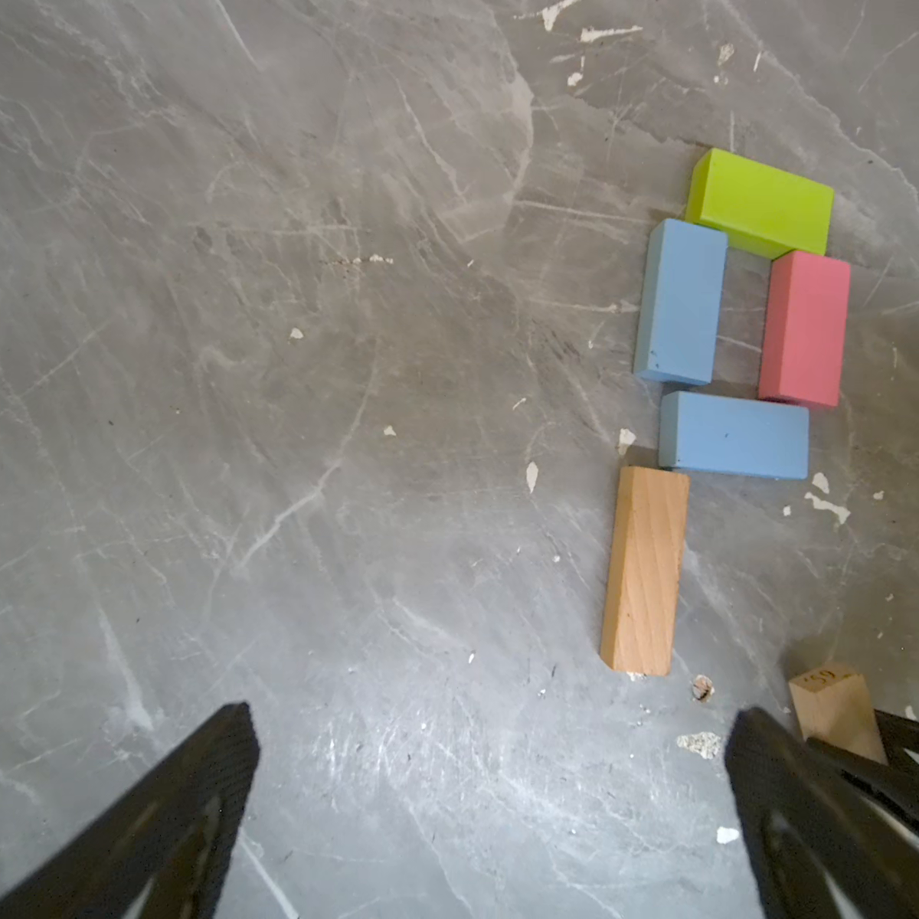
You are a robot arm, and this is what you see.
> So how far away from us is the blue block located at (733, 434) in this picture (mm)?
212 millimeters
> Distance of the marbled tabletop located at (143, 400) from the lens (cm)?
19 centimeters
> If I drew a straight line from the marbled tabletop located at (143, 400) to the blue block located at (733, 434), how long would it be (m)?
0.23 meters
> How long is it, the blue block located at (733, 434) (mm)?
63 millimeters
